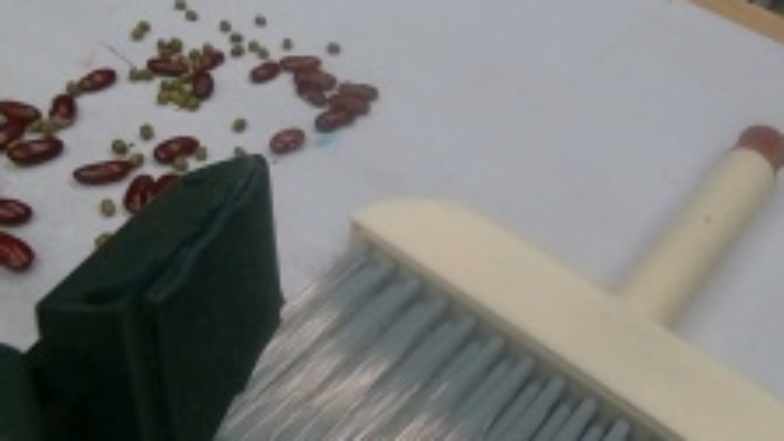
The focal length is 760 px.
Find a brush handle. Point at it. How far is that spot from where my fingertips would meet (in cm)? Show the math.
Where the fingertips would meet: at (549, 222), depth ~ 11.2 cm
Brush handle: at (656, 292), depth ~ 25.1 cm
Ahead = object depth - fingertip depth = 25.1 - 11.2 = 13.9 cm
Right of the fingertips ~ 4.6 cm
Down from the fingertips ~ 3.1 cm
Distance = sqrt(ahead**2 + right**2 + down**2) = sqrt(13.9**2 + 4.6**2 + 3.1**2) = 15.0 cm
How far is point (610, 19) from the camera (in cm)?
41.8
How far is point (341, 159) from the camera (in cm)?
27.3
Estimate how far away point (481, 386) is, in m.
0.193
